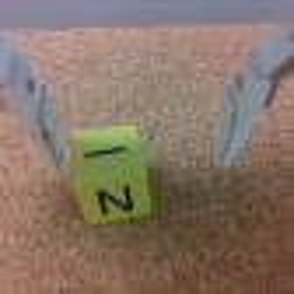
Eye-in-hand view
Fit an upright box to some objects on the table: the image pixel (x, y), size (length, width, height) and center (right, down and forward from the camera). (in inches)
- yellow cube: [110, 169]; [1.4, 1.3, 1.5]; [-0.7, 0.6, 7.5] in

